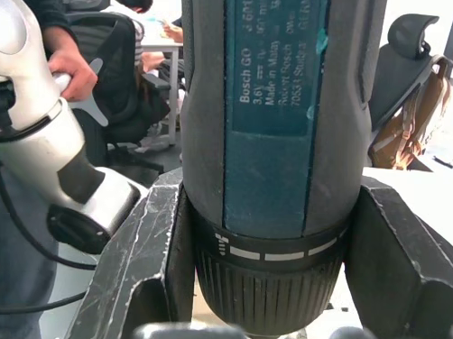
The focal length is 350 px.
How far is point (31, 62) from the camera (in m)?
0.252
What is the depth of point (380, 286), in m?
0.068
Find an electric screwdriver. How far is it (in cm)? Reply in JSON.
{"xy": [281, 41], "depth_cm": 5.7}
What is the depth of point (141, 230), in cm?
6.4
